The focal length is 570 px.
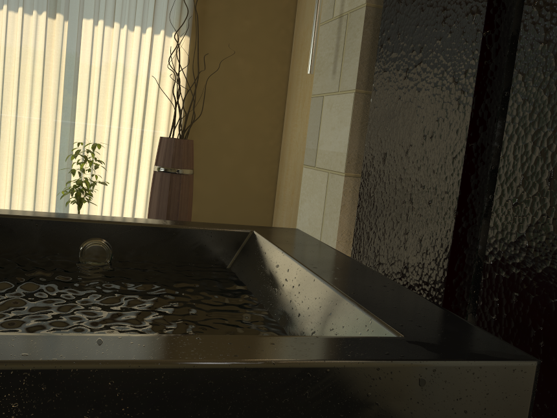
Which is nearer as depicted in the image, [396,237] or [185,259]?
[185,259]

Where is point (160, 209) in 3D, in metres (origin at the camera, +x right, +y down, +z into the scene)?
(-0.62, 0.00, 3.03)

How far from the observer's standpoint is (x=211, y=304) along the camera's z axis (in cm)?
131

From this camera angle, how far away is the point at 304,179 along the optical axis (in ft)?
8.39

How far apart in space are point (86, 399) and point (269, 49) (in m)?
3.48

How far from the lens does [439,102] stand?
1.62 m

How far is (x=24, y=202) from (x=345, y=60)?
7.58 feet

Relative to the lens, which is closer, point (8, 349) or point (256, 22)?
point (8, 349)

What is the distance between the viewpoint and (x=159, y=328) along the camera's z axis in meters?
1.11

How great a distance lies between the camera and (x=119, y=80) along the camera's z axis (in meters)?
3.59

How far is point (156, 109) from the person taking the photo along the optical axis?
3.68 metres

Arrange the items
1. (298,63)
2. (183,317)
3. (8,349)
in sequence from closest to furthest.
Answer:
(8,349) < (183,317) < (298,63)

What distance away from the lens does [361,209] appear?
2.04 m

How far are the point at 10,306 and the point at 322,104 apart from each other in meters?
1.60

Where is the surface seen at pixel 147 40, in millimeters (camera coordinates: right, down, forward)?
(-830, -1066, 3607)

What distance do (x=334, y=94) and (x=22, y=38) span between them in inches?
83.8

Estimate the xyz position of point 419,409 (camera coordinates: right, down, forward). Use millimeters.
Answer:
(190, 271, 782)

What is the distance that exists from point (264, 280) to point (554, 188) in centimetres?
68

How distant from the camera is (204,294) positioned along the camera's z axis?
1375 mm

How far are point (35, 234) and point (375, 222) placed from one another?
1.06 m

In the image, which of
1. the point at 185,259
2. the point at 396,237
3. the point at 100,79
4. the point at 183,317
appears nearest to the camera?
the point at 183,317

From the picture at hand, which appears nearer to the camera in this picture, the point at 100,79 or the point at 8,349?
the point at 8,349

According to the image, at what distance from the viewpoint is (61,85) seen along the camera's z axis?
3.48 meters
